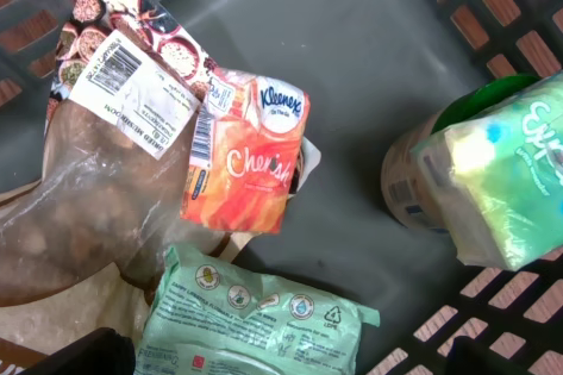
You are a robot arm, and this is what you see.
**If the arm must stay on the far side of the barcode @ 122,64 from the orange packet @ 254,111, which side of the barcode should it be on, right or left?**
left

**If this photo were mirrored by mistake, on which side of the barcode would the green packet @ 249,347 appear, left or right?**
left

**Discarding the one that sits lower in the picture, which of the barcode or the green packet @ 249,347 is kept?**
the barcode

